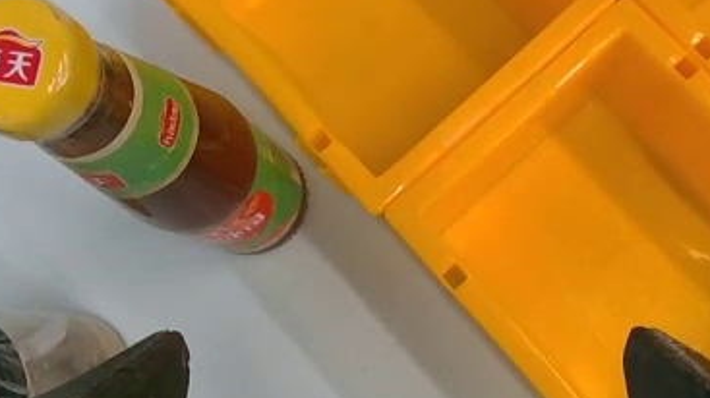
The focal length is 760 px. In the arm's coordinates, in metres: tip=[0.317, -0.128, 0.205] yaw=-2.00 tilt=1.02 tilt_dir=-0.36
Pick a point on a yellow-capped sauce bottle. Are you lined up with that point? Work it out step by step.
Yellow-capped sauce bottle: at (138, 134)
Spot straight below the gripper: (458, 358)
Gap right in the picture ≈ -0.078 m
Gap up in the picture ≈ 0.060 m
Picture right, in the arm's axes = (cos(yaw), sin(yaw)) = (cos(-2.00), sin(-2.00)) = (-0.416, -0.909)
Picture up, in the arm's axes = (-sin(yaw), cos(yaw)) = (0.909, -0.416)
Move = gap right × picture right + gap up × picture up = -0.078 × (-0.416, -0.909) + 0.060 × (0.909, -0.416) = (0.087, 0.046) m
New position = tip + move = (0.317, -0.128) + (0.087, 0.046) = (0.404, -0.082) m
Distance to move = √(0.087² + 0.046²) = 0.098 m
Lined up (within 0.02 m)? 0.098 ≥ 0.02, so no
